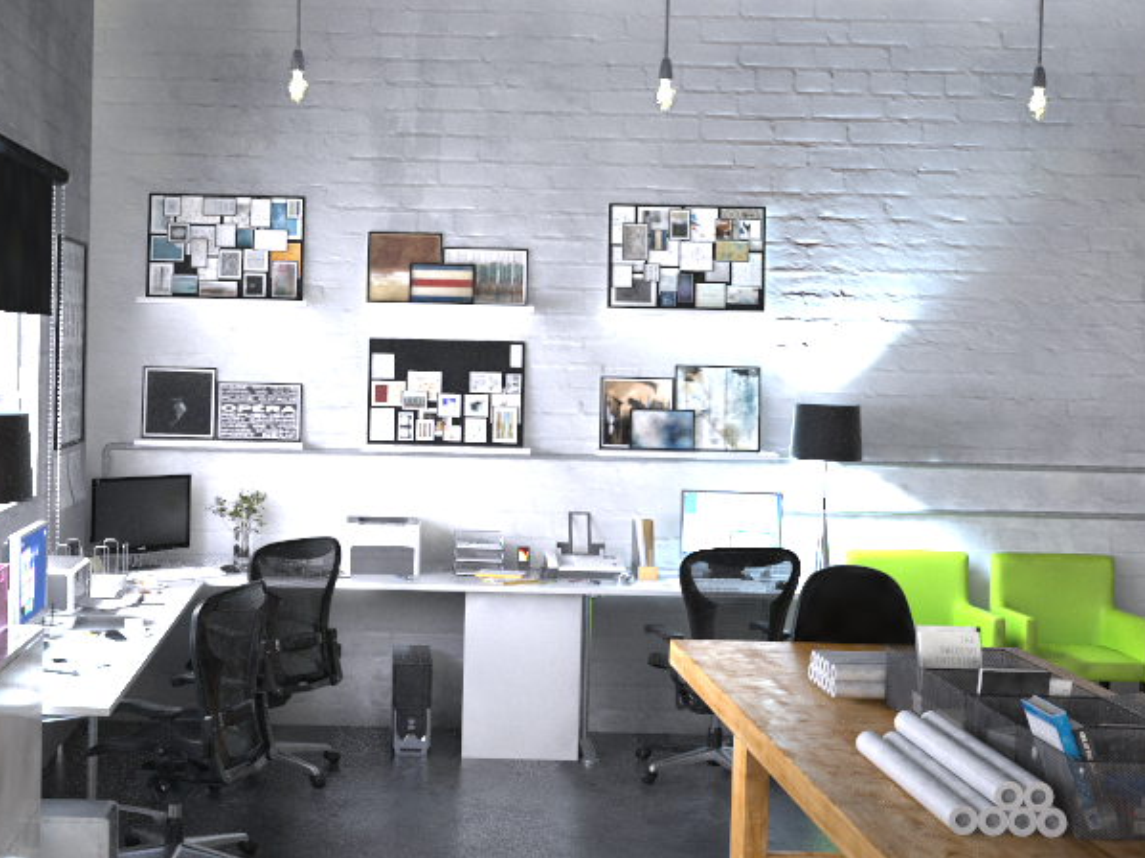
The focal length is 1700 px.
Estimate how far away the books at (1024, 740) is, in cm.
371.2
